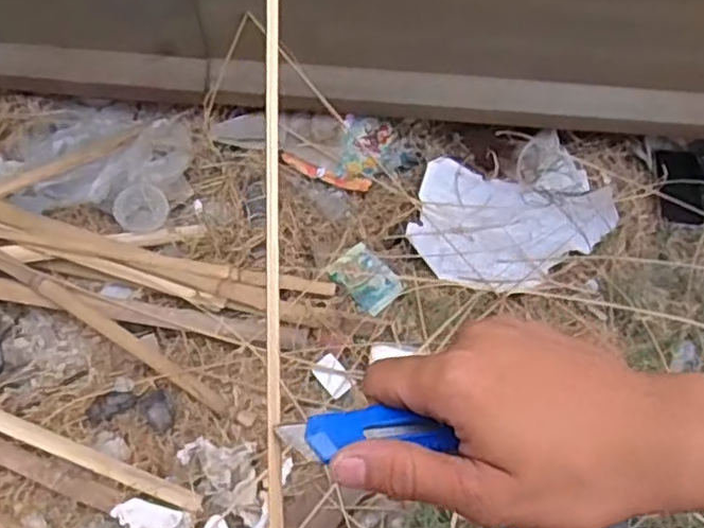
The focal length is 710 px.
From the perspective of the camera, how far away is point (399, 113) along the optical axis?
41.37 inches

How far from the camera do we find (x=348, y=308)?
0.925 meters

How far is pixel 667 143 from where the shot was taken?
104.9 cm

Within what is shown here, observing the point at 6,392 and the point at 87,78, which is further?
the point at 87,78

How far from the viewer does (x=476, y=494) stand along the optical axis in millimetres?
270

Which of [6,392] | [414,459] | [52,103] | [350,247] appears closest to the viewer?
[414,459]

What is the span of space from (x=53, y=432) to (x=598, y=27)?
34.57 inches

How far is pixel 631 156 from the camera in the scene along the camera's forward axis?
3.442 feet

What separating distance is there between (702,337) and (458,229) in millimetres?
337

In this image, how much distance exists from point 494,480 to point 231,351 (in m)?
0.653

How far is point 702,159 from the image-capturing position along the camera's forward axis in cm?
102.7

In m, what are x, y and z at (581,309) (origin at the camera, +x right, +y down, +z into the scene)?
(0.294, 0.058, 0.898)

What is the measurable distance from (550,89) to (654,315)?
1.214 feet

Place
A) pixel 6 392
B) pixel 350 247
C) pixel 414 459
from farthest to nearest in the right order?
pixel 350 247
pixel 6 392
pixel 414 459

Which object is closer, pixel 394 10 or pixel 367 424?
pixel 367 424

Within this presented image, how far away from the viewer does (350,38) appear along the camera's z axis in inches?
39.19

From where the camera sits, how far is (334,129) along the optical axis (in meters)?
1.035

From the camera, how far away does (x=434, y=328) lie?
36.22 inches

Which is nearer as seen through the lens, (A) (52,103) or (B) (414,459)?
(B) (414,459)

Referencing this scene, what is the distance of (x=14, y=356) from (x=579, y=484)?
30.87 inches

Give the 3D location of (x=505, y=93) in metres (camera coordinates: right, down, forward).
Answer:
(0.228, -0.251, 1.049)

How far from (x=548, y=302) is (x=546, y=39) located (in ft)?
1.245

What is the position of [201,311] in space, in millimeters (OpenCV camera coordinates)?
(-188, 60, 897)
